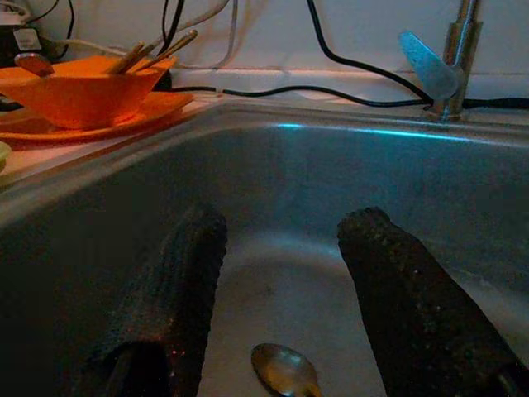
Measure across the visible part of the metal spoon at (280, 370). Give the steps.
Real span ≈ 5.6 cm
Endpoints: (254, 370), (316, 370)
Span in pixels = 316 - 254 = 62 px
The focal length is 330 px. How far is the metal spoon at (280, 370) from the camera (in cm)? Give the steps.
Depth = focal length * real span / span in pixels = 330 * 5.6 / 62 = 29.8 cm
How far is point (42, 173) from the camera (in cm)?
25.6
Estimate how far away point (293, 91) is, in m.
0.45
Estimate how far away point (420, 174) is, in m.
0.32
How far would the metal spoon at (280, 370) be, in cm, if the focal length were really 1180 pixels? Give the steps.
Depth = focal length * real span / span in pixels = 1180 * 5.6 / 62 = 106.6 cm
